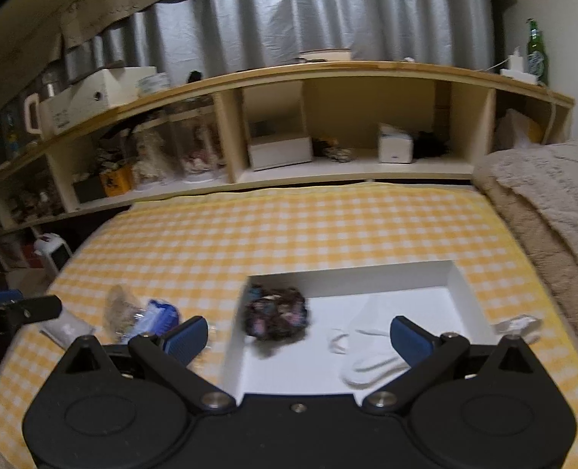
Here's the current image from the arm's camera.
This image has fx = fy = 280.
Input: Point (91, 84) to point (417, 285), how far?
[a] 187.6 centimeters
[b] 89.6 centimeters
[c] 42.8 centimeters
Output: [b]
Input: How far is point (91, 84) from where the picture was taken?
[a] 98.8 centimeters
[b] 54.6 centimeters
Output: [b]
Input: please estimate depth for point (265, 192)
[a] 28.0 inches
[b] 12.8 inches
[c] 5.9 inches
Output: [a]
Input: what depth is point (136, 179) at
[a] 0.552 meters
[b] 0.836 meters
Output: [b]
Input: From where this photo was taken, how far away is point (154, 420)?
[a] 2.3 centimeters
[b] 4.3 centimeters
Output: [b]
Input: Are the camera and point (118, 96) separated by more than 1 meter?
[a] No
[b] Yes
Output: [a]
